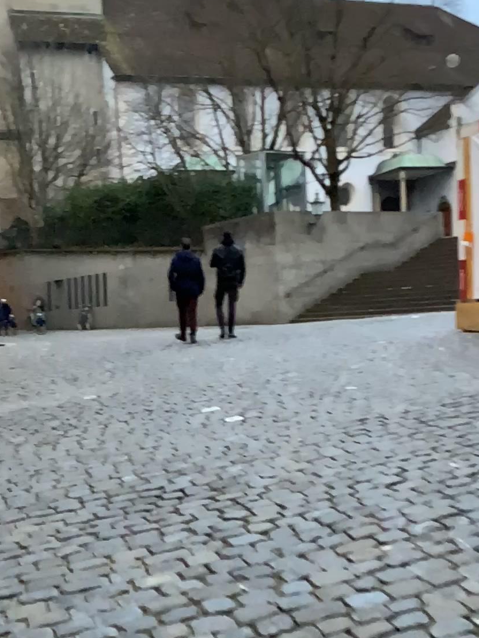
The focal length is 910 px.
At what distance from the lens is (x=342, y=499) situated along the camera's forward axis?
4.35 meters

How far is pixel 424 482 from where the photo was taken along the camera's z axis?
176 inches

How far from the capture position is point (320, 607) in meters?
3.14

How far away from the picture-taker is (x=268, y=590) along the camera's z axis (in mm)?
3346

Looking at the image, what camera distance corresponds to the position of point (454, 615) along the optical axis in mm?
2946

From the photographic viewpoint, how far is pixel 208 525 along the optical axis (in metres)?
4.19

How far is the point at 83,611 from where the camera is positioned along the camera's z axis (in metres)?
3.33

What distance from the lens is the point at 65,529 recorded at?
4.39 m
